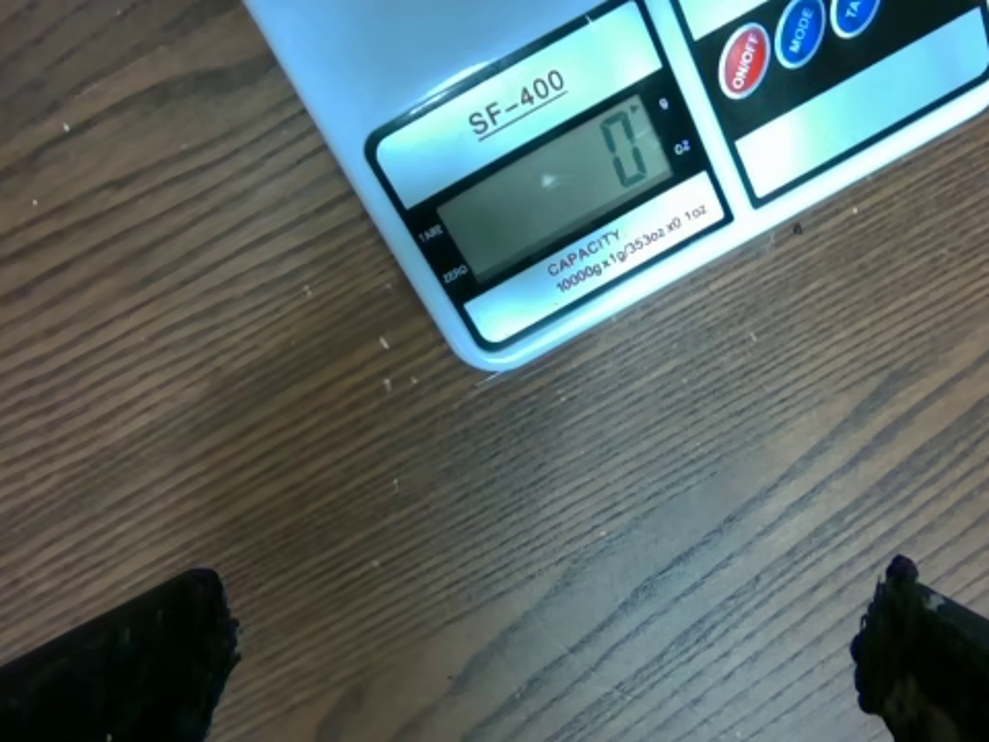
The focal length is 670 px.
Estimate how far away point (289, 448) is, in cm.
17.5
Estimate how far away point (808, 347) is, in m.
0.185
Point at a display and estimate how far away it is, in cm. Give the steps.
Position in the image: (538, 203)
Edges: (458, 245), (656, 134)
Span in pixels = √((656 - 458)² + (245 - 134)²) = 227 px
Physical span ≈ 5.1 cm
Distance = focal length · physical span / span in pixels = 670 · 5.1 / 227 = 15.1 cm
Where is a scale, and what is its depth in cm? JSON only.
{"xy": [580, 141], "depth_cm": 14.8}
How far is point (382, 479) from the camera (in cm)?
18.0
